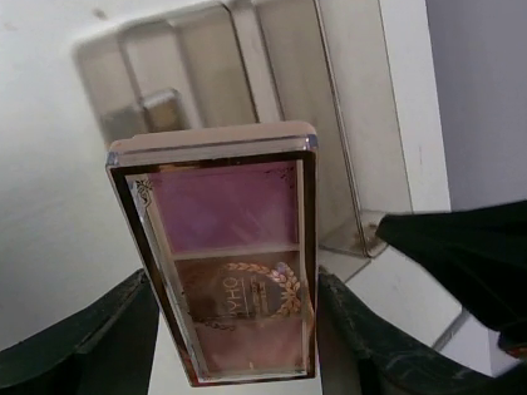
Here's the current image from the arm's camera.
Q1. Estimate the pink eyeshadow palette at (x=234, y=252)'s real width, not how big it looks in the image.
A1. 4.7 cm

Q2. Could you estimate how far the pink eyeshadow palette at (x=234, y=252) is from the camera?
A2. 13.3 cm

